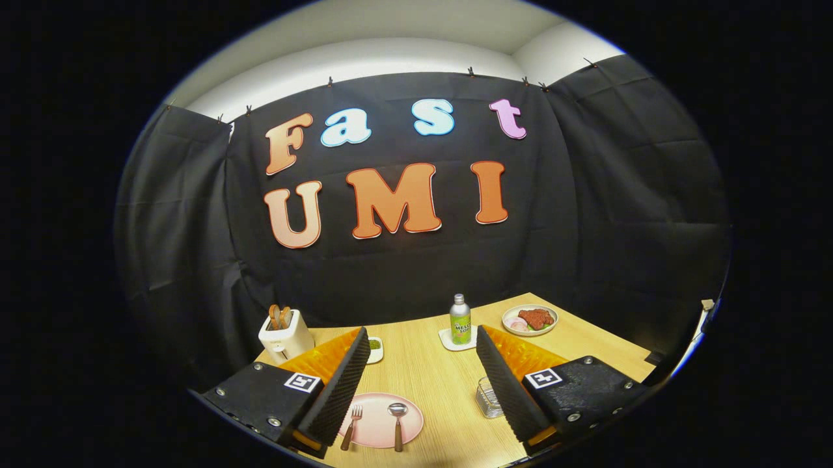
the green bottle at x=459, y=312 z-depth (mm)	560
